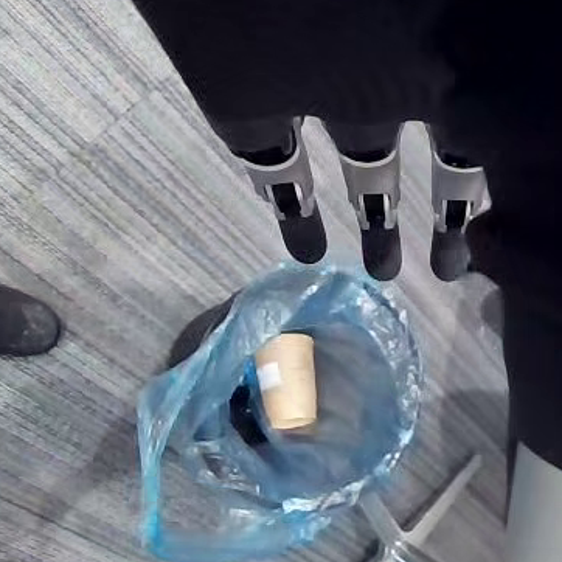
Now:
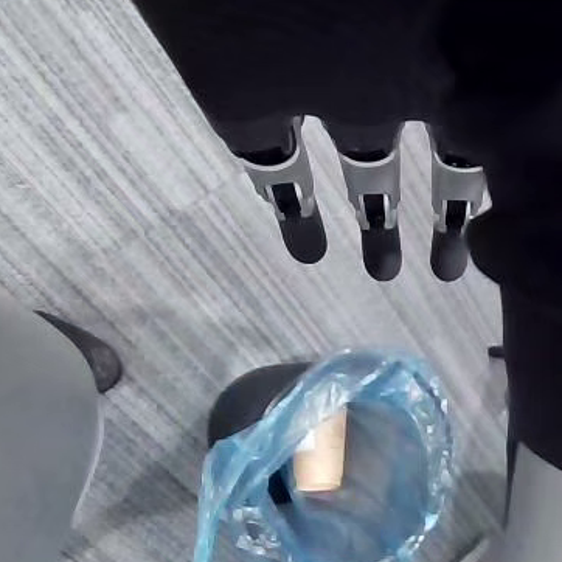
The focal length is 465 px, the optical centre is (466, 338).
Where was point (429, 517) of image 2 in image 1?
[403, 433]
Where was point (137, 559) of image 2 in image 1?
[121, 513]
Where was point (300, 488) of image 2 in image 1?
[274, 425]
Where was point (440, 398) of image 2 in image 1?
[397, 309]
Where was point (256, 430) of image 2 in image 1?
[194, 360]
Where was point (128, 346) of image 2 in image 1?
[63, 300]
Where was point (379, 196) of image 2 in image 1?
on the gripper
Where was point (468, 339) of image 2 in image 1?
hidden
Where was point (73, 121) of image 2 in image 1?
out of view
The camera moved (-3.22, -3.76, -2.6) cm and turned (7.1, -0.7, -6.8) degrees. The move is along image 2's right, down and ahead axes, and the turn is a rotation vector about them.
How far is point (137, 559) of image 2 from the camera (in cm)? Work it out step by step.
Same point in image 1: (121, 513)
Lens distortion: small
With the camera's turn undone = (121, 513) rotated by (-7.1, 0.7, 6.8) degrees = (90, 535)
Parallax in x = 90 - 137 = -47 px
Pixels from centre = 90 - 466 = -376 px
Depth = (focal length * move right - pixels from centre * move ahead) / parallax = (465 * (-3.22) - (-376) * (-2.6)) / (-47) = (-1497.3 - 977.6) / (-47) = -2474.9 / (-47) = 52.7 cm
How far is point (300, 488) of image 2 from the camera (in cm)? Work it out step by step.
Same point in image 1: (274, 425)
Lens distortion: small
With the camera's turn undone = (274, 425) rotated by (-7.1, 0.7, 6.8) degrees = (263, 462)
Parallax in x = 263 - 300 = -37 px
Pixels from centre = 263 - 466 = -203 px
Depth = (focal length * move right - pixels from centre * move ahead) / parallax = (465 * (-3.22) - (-203) * (-2.6)) / (-37) = (-1497.3 - 527.8) / (-37) = -2025.1 / (-37) = 54.7 cm
